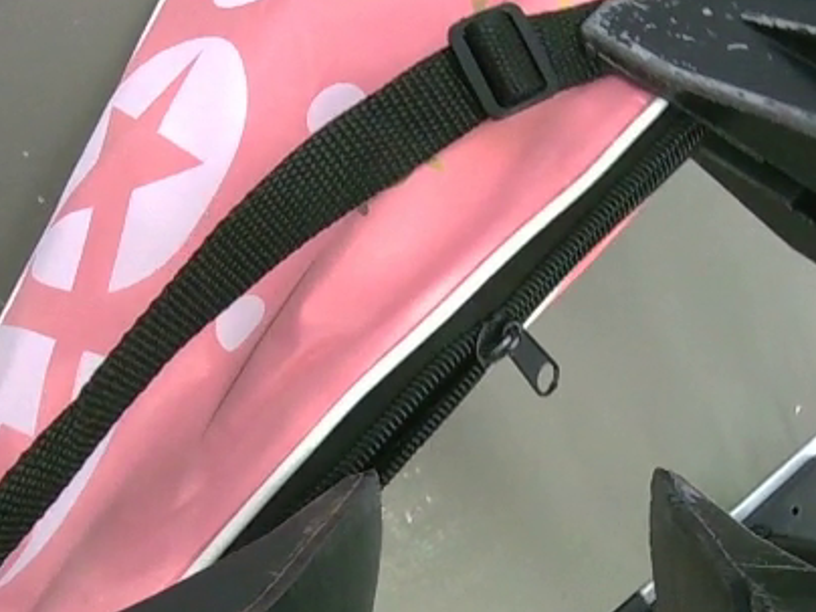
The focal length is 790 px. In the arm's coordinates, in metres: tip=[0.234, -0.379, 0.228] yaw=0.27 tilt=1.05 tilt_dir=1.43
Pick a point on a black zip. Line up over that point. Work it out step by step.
Black zip: at (499, 338)
Going straight down, the gripper lands at: (227, 460)
Offset right in the picture ≈ 0.009 m
Offset up in the picture ≈ 0.031 m
Picture right, in the arm's axes = (cos(yaw), sin(yaw)) = (cos(0.27), sin(0.27)) = (0.964, 0.267)
Picture up, in the arm's axes = (-sin(yaw), cos(yaw)) = (-0.267, 0.964)
Move = offset right × picture right + offset up × picture up = 0.009 × (0.964, 0.267) + 0.031 × (-0.267, 0.964) = (0.000, 0.032) m
Goal = tip + move = (0.234, -0.379) + (0.000, 0.032) = (0.234, -0.347) m
Length of the move = √(0.000² + 0.032²) = 0.032 m
Already lined up (within 0.02 m)? 0.032 ≥ 0.02, so no
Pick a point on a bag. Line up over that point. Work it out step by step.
Bag: at (211, 348)
Going straight down, the gripper lands at: (227, 460)
Offset right in the picture ≈ -0.038 m
Offset up in the picture ≈ 0.032 m
Picture right, in the arm's axes = (cos(yaw), sin(yaw)) = (cos(0.27), sin(0.27)) = (0.964, 0.267)
Picture up, in the arm's axes = (-sin(yaw), cos(yaw)) = (-0.267, 0.964)
Move = offset right × picture right + offset up × picture up = -0.038 × (0.964, 0.267) + 0.032 × (-0.267, 0.964) = (-0.045, 0.021) m
Goal = tip + move = (0.234, -0.379) + (-0.045, 0.021) = (0.189, -0.358) m
Length of the move = √((-0.045)² + 0.021²) = 0.050 m
Already lined up (within 0.02 m)? 0.050 ≥ 0.02, so no
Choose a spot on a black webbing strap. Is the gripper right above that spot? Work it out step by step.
Black webbing strap: at (507, 57)
Going straight down, the gripper lands at: (227, 460)
Offset right in the picture ≈ 0.010 m
Offset up in the picture ≈ 0.094 m
Picture right, in the arm's axes = (cos(yaw), sin(yaw)) = (cos(0.27), sin(0.27)) = (0.964, 0.267)
Picture up, in the arm's axes = (-sin(yaw), cos(yaw)) = (-0.267, 0.964)
Move = offset right × picture right + offset up × picture up = 0.010 × (0.964, 0.267) + 0.094 × (-0.267, 0.964) = (-0.015, 0.093) m
Goal = tip + move = (0.234, -0.379) + (-0.015, 0.093) = (0.219, -0.286) m
Length of the move = √((-0.015)² + 0.093²) = 0.094 m
Lined up (within 0.02 m)? 0.094 ≥ 0.02, so no
